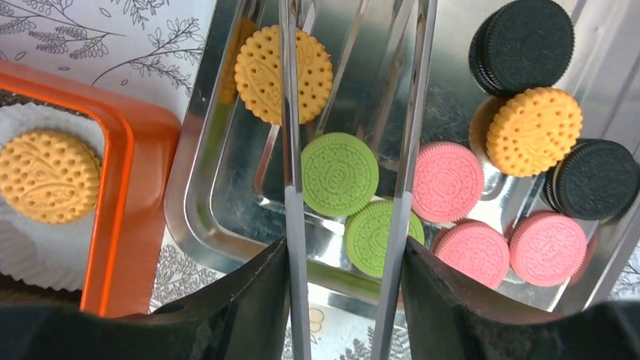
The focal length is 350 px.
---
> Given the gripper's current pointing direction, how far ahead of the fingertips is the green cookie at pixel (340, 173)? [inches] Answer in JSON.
{"estimate_in": 1.9}
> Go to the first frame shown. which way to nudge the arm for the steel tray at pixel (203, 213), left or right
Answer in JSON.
{"estimate": "left"}
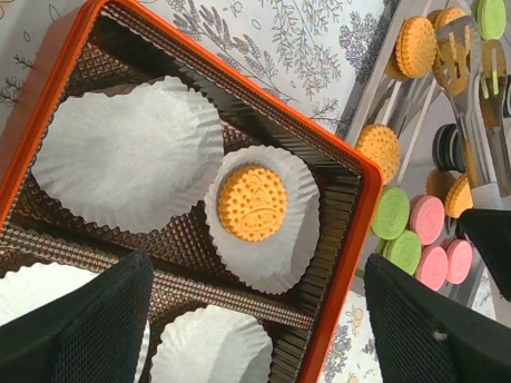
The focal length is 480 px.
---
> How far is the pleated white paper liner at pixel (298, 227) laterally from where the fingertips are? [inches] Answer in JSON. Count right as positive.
{"right_in": 0.9}
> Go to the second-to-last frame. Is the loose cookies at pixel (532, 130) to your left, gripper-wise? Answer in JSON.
{"estimate": false}
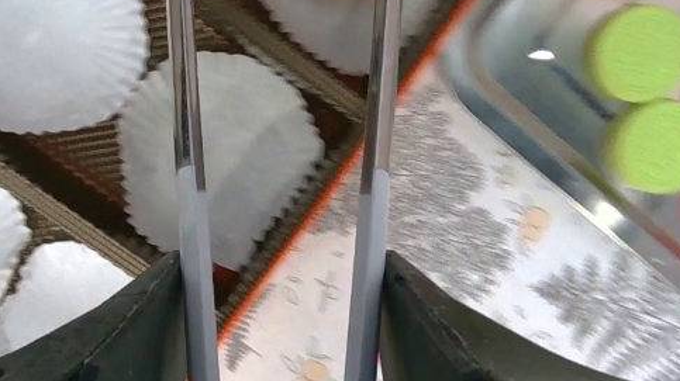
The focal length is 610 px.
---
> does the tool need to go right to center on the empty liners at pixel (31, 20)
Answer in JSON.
{"estimate": false}
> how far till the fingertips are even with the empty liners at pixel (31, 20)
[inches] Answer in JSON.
{"estimate_in": 5.8}
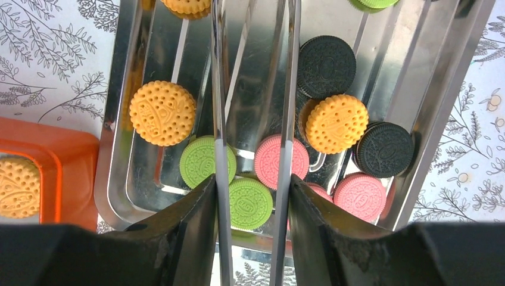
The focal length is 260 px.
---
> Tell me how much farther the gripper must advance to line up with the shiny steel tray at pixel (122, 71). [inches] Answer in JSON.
{"estimate_in": 3.3}
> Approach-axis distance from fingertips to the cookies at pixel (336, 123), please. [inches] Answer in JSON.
{"estimate_in": 2.1}
